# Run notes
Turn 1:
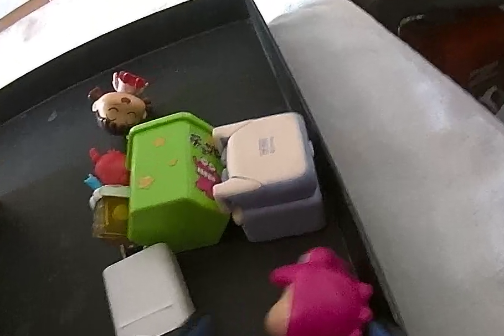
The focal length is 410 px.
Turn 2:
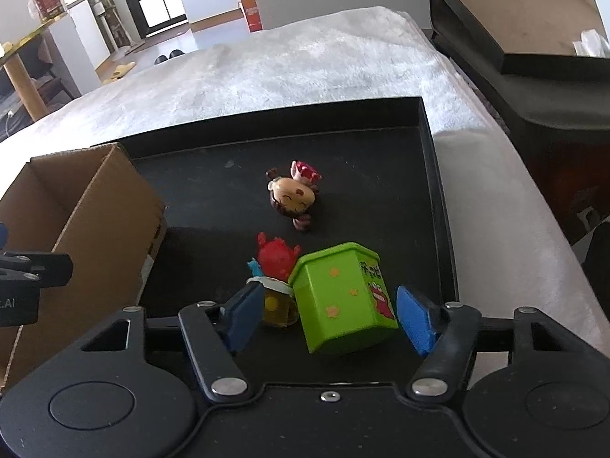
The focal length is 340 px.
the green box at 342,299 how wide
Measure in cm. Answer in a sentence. I'd estimate 4.8 centimetres.
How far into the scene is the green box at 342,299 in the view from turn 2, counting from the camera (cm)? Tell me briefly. Looks like 16.2 centimetres.
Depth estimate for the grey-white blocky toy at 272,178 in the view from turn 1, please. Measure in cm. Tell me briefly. Close to 15.9 centimetres.
